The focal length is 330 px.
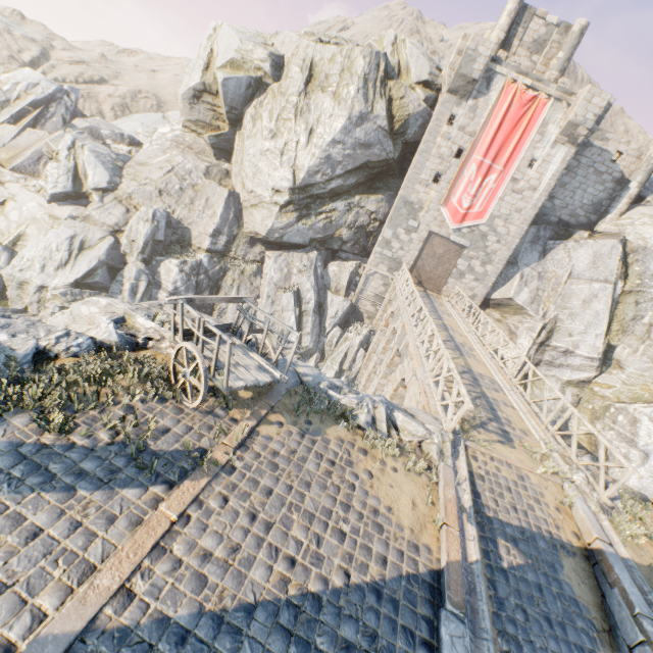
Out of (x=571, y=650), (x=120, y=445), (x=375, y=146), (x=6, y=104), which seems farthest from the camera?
(x=6, y=104)

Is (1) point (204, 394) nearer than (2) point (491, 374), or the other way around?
(1) point (204, 394)

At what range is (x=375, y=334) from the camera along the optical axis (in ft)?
80.1

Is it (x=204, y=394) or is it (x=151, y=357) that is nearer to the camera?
(x=204, y=394)

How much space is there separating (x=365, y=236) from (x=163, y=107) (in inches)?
1480

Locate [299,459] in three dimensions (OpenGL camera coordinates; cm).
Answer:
(-50, -244, -599)

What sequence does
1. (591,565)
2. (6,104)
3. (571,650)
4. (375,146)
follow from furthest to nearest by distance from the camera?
(6,104) → (375,146) → (591,565) → (571,650)

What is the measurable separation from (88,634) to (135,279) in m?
22.0

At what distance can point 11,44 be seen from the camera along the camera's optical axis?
3838cm

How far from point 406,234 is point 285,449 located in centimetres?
2105

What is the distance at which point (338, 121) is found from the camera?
2188 centimetres

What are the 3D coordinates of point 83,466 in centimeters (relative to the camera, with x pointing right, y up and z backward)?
(-333, -192, -446)

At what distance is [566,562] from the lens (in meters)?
6.70

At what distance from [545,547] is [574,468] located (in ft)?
10.3

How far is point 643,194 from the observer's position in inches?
936

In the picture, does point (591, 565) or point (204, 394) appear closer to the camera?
point (204, 394)

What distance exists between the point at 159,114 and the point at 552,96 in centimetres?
3664

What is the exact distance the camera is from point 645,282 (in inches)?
877

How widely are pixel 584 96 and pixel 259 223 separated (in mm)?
21771

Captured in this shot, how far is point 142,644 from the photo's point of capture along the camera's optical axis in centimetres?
322

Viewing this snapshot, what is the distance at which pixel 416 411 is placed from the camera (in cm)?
888

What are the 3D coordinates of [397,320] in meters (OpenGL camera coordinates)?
(4.18, 0.33, -19.27)

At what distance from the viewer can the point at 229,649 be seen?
342 cm
